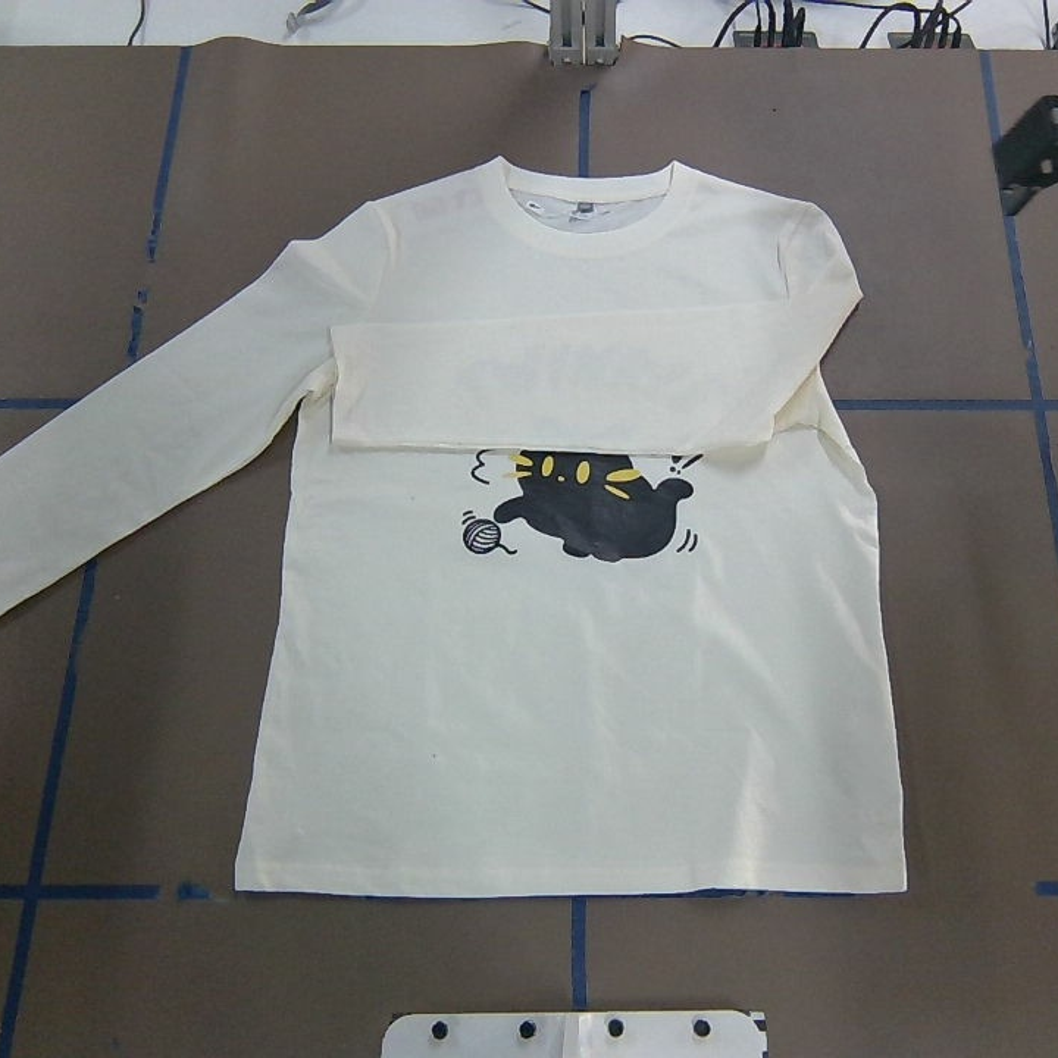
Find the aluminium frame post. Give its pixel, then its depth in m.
(582, 33), 0.990 m
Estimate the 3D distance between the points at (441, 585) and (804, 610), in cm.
29.5
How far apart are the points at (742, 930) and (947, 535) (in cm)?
35.9
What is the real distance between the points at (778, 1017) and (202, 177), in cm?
88.5
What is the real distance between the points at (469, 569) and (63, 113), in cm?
62.6
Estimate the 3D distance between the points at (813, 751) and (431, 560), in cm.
34.2
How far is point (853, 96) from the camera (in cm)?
102.5
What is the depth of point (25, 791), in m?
0.78
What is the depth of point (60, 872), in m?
0.76
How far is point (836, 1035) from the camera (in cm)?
72.3
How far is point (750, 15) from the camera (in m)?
1.16
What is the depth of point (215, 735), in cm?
79.3
